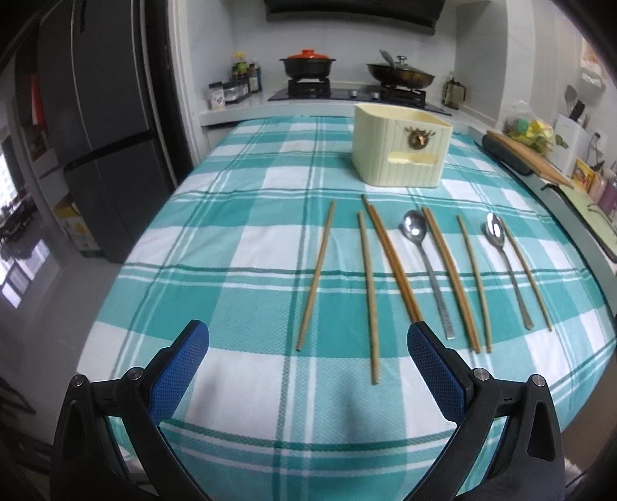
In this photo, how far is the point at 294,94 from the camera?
2.685 feet

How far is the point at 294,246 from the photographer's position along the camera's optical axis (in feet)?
0.93

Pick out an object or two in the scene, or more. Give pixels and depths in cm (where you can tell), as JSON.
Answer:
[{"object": "teal checked tablecloth", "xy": [247, 247], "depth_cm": 28.5}, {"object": "dark fridge", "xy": [96, 127]}, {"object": "cream utensil holder", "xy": [401, 152], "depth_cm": 33.6}]

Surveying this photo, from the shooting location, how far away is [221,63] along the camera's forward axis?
77.2cm

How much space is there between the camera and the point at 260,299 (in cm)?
23.1

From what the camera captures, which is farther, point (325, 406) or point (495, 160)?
point (495, 160)

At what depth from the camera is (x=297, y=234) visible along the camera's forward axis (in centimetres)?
29.8

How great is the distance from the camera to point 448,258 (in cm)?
25.9

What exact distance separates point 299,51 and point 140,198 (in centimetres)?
109.8

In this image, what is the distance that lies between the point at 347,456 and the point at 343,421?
1.16 inches

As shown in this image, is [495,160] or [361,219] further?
[495,160]

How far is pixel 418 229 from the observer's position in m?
0.28

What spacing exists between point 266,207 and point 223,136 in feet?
2.06

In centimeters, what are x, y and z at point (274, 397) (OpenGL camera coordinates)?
(-2.5, -11.1, -16.3)

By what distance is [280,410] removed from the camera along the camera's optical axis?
0.15 m

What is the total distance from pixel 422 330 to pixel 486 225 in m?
0.31

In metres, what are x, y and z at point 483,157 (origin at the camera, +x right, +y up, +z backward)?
(0.553, 0.307, -0.547)

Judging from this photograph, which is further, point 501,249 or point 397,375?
point 501,249
